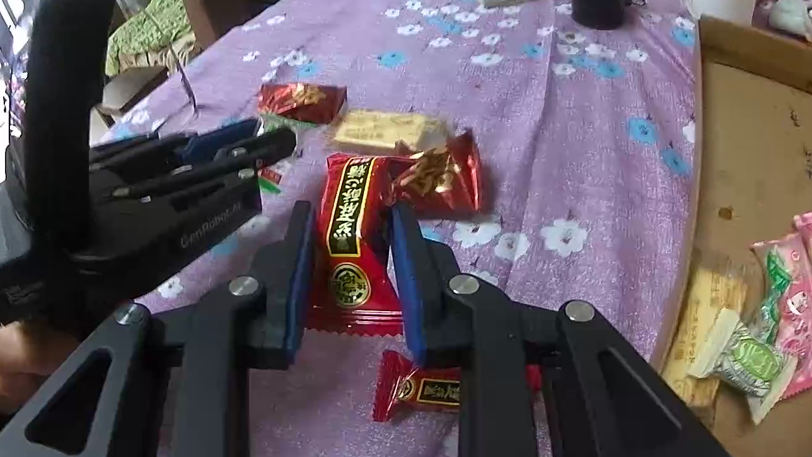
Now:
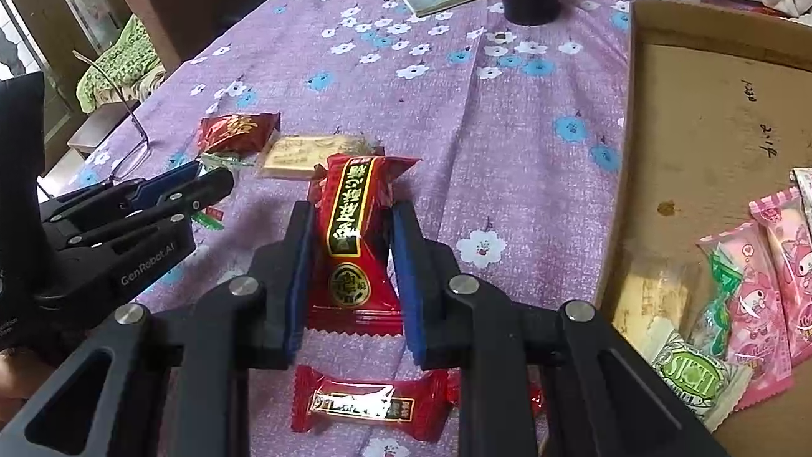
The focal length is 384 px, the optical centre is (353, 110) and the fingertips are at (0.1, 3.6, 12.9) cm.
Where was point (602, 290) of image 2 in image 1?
[683, 281]
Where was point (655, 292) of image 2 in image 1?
[722, 286]
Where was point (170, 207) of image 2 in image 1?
[235, 162]
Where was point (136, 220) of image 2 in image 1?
[189, 176]
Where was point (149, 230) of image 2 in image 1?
[214, 186]
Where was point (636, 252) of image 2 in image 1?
[704, 249]
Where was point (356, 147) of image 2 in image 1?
[436, 127]
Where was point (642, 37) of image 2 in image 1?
[704, 54]
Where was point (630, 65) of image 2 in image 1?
[699, 79]
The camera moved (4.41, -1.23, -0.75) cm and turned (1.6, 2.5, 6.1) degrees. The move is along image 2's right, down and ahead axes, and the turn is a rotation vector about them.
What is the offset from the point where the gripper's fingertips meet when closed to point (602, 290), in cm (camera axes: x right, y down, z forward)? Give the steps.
In image 1: (683, 281)
Lens distortion: too large to triangulate
Estimated depth ≈ 11.2 cm
Right of the camera ≈ 9.6 cm
Down from the camera ≈ 6.9 cm
Offset = (right, down, depth) − fingertips = (9.6, 6.9, 11.2) − (0.1, 3.6, 12.9) = (9.5, 3.3, -1.7) cm
Would closing now pinch that exact spot? no
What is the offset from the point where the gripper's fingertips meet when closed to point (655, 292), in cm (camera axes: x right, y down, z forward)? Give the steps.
In image 1: (722, 286)
Lens distortion: too large to triangulate
Estimated depth ≈ 11.2 cm
Right of the camera ≈ 13.0 cm
Down from the camera ≈ 7.8 cm
Offset = (right, down, depth) − fingertips = (13.0, 7.8, 11.2) − (0.1, 3.6, 12.9) = (12.9, 4.2, -1.7) cm
Would closing now pinch that exact spot? no
